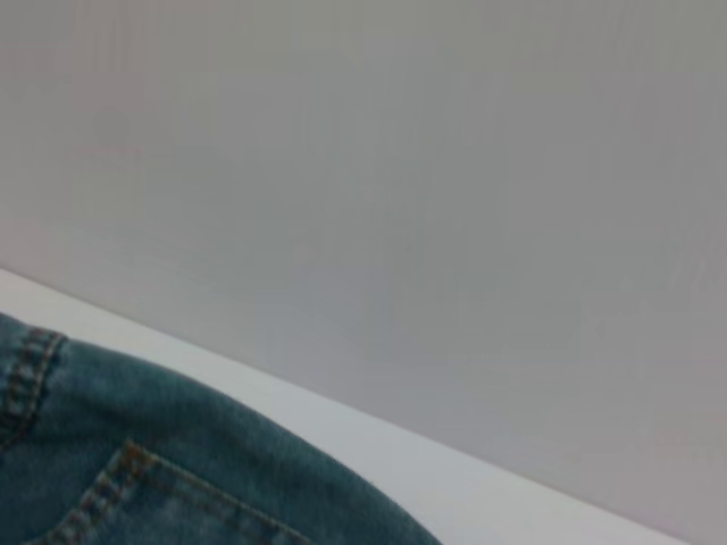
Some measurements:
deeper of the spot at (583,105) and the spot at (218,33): The spot at (218,33).
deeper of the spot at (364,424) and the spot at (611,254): The spot at (364,424).
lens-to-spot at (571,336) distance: 30.9 cm.
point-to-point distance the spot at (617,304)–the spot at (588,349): 2.5 cm.
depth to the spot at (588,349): 30.8 cm.
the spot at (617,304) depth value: 29.7 cm.
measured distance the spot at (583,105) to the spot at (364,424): 18.0 cm.
